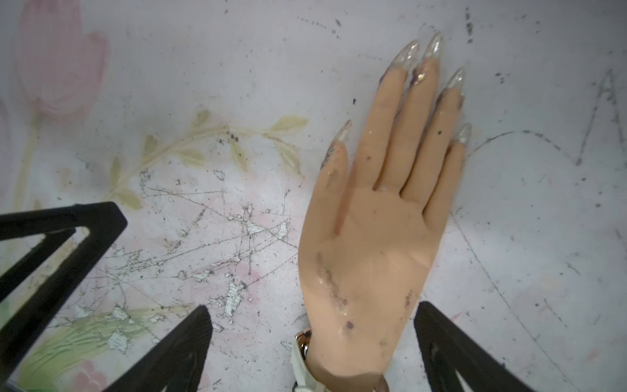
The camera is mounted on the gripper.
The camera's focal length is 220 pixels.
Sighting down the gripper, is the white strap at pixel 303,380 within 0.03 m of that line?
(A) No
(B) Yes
A
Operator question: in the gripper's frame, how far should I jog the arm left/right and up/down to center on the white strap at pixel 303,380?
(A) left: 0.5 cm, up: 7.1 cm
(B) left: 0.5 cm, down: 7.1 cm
B
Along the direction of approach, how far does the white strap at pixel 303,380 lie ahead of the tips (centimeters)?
1.1 cm
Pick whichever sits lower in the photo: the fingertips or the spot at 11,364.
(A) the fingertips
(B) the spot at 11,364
B
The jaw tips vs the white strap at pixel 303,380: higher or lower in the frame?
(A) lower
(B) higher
B
